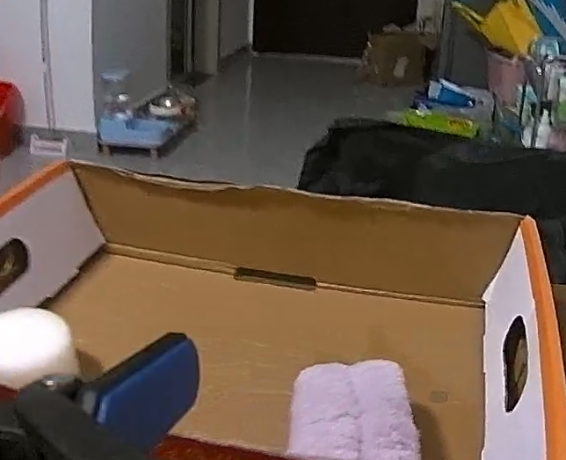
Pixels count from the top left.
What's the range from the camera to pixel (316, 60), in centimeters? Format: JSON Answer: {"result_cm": 451.9}
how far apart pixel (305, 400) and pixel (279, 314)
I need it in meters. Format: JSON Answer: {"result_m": 0.142}
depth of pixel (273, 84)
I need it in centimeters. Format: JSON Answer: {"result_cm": 387.9}
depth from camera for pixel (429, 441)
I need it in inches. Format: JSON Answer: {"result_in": 12.2}
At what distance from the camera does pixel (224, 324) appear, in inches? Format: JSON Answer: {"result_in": 16.1}
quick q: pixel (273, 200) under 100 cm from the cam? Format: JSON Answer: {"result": true}
